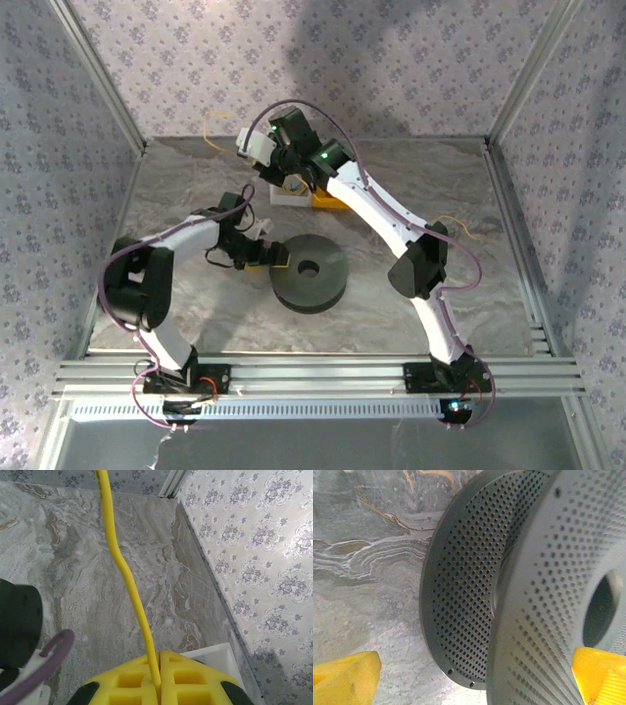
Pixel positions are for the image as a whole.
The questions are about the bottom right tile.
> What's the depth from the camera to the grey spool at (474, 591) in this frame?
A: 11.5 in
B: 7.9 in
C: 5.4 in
C
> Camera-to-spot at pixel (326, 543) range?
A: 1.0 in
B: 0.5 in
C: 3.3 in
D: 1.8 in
C
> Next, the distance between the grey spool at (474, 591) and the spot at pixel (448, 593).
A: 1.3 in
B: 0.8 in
B
